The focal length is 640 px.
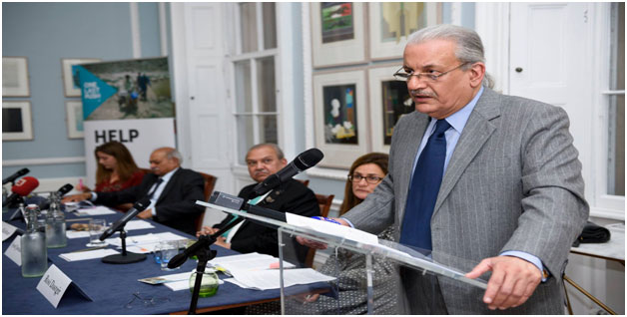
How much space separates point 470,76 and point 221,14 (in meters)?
5.30

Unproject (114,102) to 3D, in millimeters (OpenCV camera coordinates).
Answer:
(-2107, -597, 6820)

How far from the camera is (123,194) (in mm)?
5324

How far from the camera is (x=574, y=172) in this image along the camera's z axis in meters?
1.43

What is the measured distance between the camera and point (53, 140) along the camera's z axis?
24.3 feet

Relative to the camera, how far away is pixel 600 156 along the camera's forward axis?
3367mm

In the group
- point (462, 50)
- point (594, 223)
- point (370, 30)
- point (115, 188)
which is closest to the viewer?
point (462, 50)

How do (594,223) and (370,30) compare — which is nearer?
(594,223)

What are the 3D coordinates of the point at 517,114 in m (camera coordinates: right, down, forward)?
(0.49, -0.11, 1.56)

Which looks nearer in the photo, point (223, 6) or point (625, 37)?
point (625, 37)

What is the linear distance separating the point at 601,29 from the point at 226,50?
4.05 m

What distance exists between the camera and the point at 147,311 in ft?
6.71

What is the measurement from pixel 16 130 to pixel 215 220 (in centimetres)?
255

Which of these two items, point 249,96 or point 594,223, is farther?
point 249,96

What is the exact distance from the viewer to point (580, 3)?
11.0 ft

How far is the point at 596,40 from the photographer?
332 cm

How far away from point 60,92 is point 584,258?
19.9 ft

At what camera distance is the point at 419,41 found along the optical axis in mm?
1536

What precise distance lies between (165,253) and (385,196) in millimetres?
1220

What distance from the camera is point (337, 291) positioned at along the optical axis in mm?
1345

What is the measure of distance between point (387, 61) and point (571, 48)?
136cm

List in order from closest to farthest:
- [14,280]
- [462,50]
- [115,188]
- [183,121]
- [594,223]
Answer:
[462,50]
[14,280]
[594,223]
[115,188]
[183,121]

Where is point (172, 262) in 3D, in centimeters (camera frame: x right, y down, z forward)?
(-38, 28, 176)
